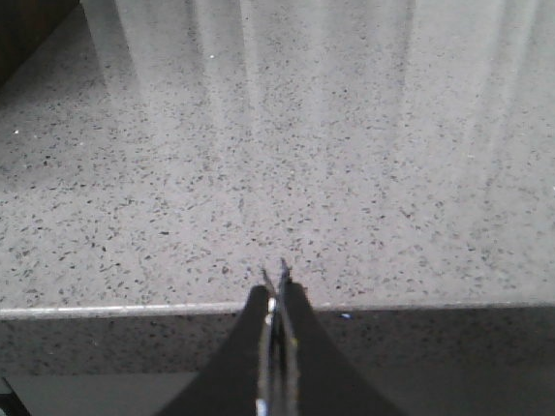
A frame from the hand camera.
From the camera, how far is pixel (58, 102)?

299 mm

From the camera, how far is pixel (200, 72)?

328 mm

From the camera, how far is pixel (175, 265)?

187 mm

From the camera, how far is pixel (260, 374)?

77 mm

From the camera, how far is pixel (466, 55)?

337 mm

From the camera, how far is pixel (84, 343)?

178 mm

